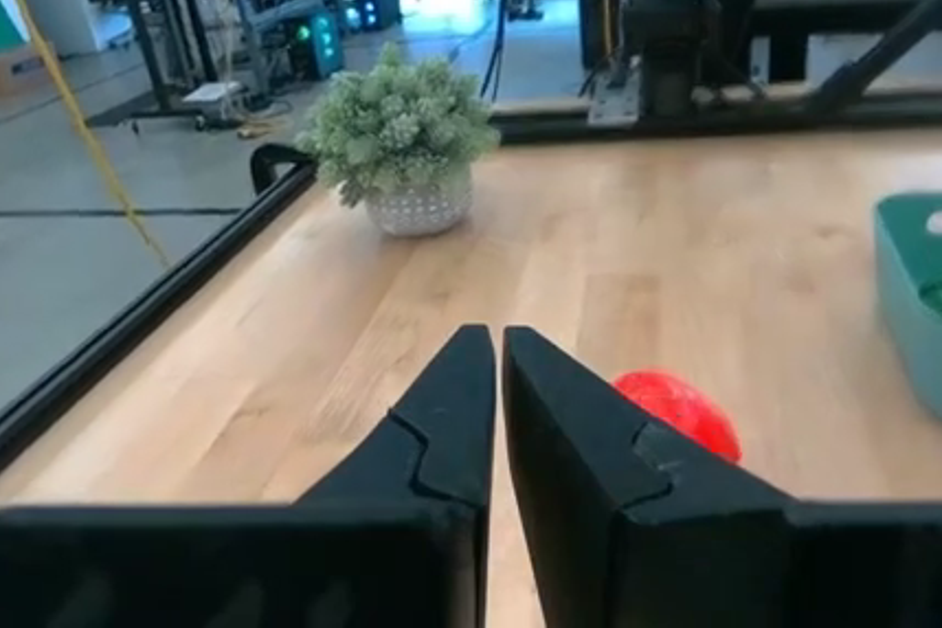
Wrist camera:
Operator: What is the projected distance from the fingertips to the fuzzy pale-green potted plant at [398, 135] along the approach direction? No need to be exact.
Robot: About 16 in along the axis.
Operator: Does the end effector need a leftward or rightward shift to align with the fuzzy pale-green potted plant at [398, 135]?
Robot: Left for the fuzzy pale-green potted plant at [398, 135].
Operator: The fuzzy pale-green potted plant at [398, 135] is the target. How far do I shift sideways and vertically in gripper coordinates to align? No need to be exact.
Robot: You'd move 2 in to the left and 2 in down.
